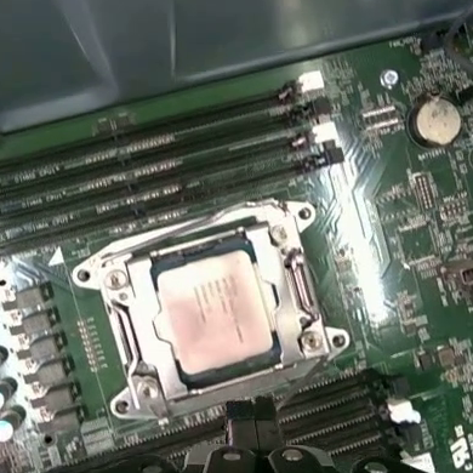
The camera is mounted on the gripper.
how far is the coin battery at (434, 121) from the cpu cover at (298, 288) in real life
[inches] Number only. 3.6
What's the minimum gripper opening that fits around the coin battery at (434, 121), in inches? Number only. 0.9
Give me the depth of the cpu cover at (298, 288). [inches] Number only. 7.8
So how far away from us is the coin battery at (434, 121) in this picture, in inches? Number only. 8.0
